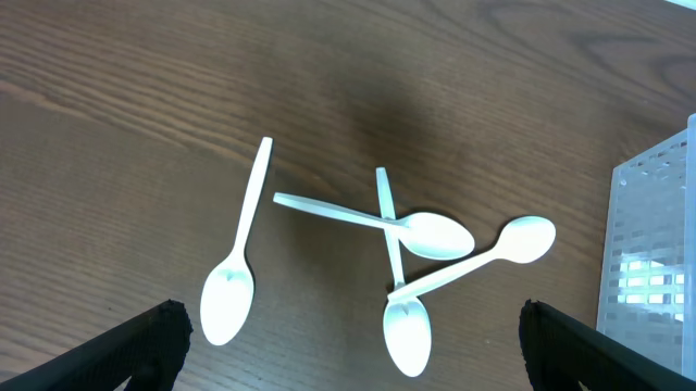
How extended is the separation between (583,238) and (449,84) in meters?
0.190

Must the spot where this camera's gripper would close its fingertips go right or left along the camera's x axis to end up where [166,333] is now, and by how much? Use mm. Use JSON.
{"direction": "left", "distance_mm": 44}

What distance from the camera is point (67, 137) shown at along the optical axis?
0.958 feet

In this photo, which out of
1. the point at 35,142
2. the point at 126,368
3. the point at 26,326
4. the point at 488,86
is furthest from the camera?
the point at 488,86

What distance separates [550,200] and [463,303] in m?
0.130

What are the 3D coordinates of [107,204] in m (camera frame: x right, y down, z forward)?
(-0.195, 0.007, 0.280)

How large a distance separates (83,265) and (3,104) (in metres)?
0.159

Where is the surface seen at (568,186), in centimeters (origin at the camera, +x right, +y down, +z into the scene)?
(20.6, -0.9, 33.2)

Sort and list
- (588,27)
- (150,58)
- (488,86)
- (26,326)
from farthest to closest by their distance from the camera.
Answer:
(588,27)
(488,86)
(150,58)
(26,326)

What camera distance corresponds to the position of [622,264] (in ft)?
0.958

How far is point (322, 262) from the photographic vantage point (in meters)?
0.286

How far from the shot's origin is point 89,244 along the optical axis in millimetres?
270

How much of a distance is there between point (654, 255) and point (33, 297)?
0.461 m

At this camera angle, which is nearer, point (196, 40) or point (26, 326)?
point (26, 326)

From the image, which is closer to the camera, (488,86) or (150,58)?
(150,58)

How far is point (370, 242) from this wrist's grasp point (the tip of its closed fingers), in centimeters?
20.1

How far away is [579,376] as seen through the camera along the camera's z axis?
72 mm

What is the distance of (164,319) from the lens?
0.277ft

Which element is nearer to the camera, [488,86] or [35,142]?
[35,142]

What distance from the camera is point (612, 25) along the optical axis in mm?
397

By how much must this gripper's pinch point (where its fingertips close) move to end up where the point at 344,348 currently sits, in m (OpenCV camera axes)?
(-0.004, 0.083, 0.174)

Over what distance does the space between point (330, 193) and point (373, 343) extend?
0.125 m

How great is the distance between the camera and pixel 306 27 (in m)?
0.349

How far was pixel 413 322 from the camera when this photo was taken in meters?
0.272

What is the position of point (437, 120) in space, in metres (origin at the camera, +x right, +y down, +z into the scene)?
(0.083, -0.073, 0.336)

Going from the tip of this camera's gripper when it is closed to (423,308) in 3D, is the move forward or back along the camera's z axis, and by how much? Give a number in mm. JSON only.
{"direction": "forward", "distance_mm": 184}

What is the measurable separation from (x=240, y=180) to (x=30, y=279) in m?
0.167
